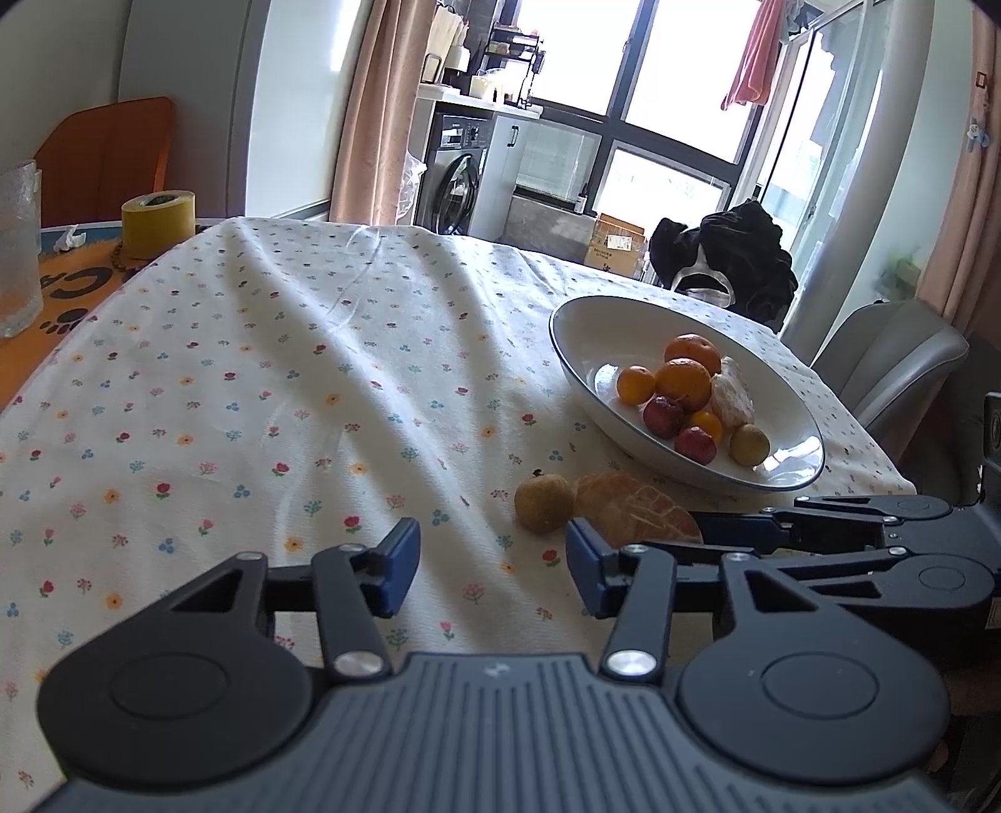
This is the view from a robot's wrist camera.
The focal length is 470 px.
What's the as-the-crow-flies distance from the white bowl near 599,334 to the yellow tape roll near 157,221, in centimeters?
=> 40.9 centimeters.
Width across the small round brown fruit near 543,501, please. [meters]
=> 0.026 meters.
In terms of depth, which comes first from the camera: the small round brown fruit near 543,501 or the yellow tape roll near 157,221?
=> The small round brown fruit.
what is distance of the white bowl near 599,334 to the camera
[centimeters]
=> 32.9 centimeters.
